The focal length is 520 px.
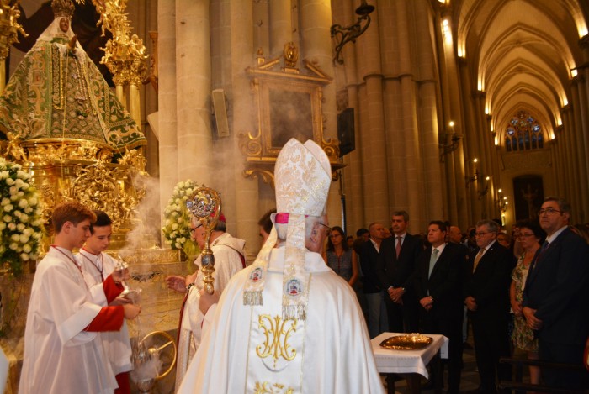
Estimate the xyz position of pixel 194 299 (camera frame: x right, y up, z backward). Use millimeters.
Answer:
(-721, -743, -3779)

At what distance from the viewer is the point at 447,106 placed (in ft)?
65.1

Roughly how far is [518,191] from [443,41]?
2989 centimetres

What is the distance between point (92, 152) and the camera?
232 inches

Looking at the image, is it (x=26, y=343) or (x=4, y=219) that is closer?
(x=26, y=343)

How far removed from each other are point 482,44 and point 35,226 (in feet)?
102

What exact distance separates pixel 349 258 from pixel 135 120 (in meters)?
3.41

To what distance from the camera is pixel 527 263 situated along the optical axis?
505cm

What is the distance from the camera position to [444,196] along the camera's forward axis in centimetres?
1800

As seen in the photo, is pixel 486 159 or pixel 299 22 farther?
pixel 486 159

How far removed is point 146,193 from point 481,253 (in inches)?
167

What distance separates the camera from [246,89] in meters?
6.70

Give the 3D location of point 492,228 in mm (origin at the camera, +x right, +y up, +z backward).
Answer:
(2101, -330, -5539)

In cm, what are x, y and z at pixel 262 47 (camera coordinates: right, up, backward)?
(-44, 209, -730)

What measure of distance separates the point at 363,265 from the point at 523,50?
35.5 m

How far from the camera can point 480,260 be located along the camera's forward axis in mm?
5527

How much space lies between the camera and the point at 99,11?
6.85m

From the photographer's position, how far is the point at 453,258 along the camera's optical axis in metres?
5.73

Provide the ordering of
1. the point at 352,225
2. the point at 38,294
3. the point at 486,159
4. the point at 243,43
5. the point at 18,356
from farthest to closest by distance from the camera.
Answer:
1. the point at 486,159
2. the point at 352,225
3. the point at 243,43
4. the point at 18,356
5. the point at 38,294

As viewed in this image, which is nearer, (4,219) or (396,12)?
(4,219)

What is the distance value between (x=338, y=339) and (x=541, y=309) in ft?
8.72

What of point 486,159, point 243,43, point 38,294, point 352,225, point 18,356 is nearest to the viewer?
point 38,294

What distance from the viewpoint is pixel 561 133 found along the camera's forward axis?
39938 millimetres
